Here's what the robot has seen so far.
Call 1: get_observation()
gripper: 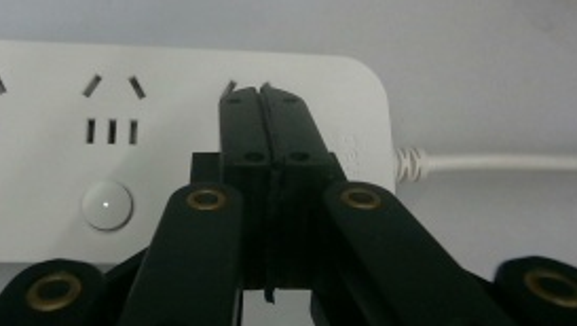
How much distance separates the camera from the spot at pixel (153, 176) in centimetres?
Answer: Approx. 13.4 centimeters
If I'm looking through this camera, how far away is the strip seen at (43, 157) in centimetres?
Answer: Approx. 12.7 centimeters
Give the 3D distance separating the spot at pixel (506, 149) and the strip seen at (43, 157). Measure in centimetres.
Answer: Approx. 17.3 centimeters
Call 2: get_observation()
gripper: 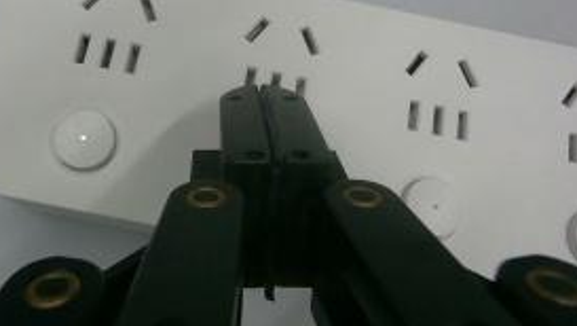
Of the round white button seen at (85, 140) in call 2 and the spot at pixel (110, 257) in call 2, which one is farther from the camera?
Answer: The spot at pixel (110, 257) in call 2
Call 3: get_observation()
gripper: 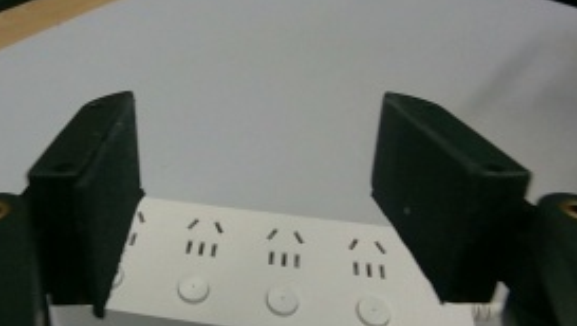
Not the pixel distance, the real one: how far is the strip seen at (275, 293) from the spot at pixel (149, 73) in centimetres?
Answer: Approx. 23.7 centimeters
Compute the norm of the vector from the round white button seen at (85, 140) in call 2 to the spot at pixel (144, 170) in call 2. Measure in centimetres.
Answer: Approx. 1.5 centimeters
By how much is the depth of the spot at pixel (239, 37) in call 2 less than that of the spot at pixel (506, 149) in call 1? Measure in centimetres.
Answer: 8.2 centimeters
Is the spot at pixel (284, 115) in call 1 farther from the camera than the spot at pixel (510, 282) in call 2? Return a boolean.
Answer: True
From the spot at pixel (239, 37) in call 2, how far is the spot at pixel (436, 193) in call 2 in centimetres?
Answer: Approx. 6.2 centimeters
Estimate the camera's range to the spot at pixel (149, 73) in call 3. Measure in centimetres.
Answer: Approx. 37.7 centimeters
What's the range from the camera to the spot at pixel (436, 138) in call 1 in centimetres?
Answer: Approx. 19.1 centimeters
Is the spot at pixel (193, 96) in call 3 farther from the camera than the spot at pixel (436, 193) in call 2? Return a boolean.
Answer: True
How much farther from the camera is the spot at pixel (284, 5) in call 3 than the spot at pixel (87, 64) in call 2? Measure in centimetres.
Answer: 37.8 centimeters
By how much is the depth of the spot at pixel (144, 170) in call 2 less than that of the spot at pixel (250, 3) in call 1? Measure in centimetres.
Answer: 7.9 centimeters
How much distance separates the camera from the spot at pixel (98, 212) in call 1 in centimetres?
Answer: Approx. 12.8 centimeters
